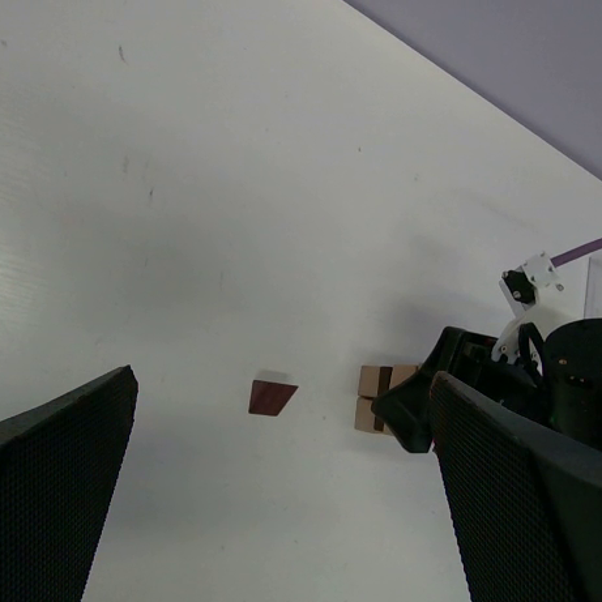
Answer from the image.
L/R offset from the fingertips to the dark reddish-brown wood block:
0.8 inches to the left
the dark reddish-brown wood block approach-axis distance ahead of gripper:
5.7 inches
